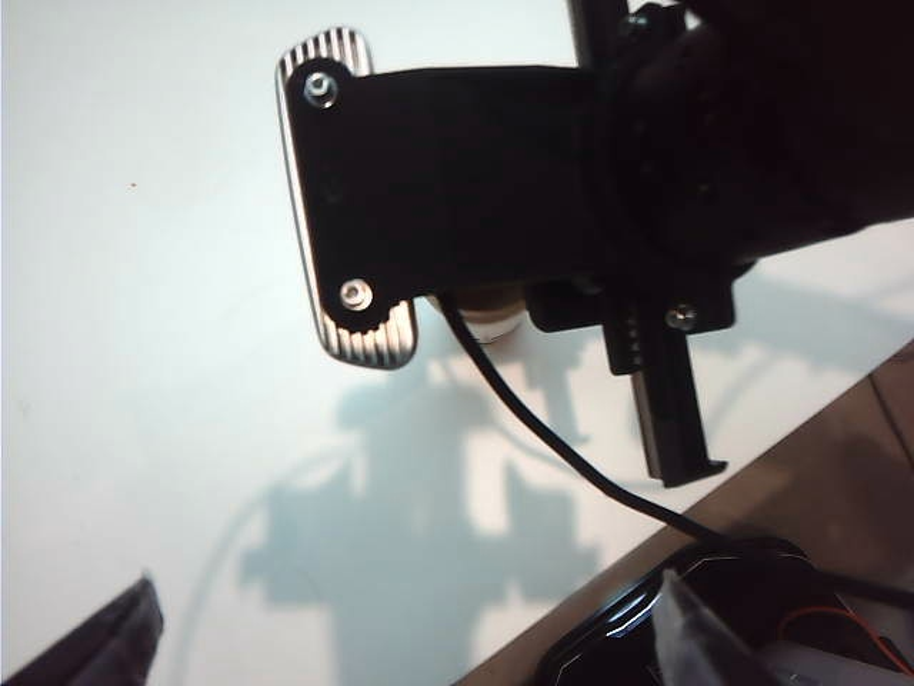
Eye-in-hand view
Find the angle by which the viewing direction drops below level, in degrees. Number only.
78
